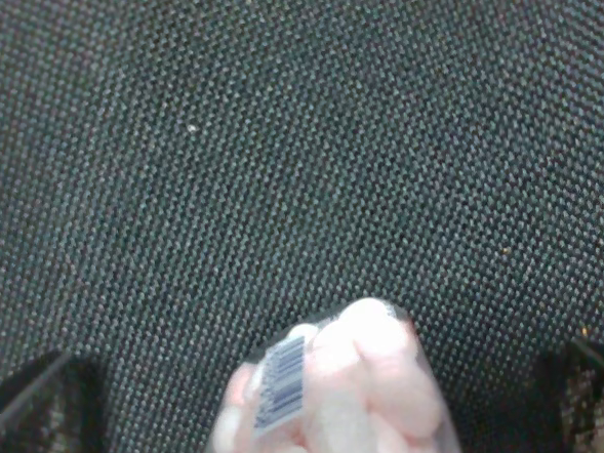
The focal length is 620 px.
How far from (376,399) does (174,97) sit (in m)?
0.071

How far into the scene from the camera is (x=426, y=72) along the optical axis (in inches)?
4.90

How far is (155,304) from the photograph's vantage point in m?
0.134

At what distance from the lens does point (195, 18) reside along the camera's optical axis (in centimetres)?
12.3

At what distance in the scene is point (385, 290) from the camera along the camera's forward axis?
0.133 meters

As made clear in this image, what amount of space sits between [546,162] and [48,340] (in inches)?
4.38

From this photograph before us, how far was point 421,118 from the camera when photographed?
0.126 meters

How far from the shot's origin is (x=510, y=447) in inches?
5.45

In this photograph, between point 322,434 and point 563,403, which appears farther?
point 563,403

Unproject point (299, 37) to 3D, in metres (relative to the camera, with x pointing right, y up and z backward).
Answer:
(0.000, 0.037, -0.124)

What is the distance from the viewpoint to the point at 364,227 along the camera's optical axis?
13.0 cm

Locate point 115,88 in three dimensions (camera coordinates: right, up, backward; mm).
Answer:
(-38, 28, -125)

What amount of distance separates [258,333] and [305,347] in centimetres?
2.1

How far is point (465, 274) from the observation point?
5.18 inches

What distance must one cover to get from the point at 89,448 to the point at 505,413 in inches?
3.66

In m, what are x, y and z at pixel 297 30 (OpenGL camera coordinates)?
(-0.001, 0.039, -0.123)

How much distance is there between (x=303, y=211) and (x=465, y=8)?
51 mm

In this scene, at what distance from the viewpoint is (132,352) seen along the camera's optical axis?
5.33 inches

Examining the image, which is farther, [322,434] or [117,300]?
[117,300]
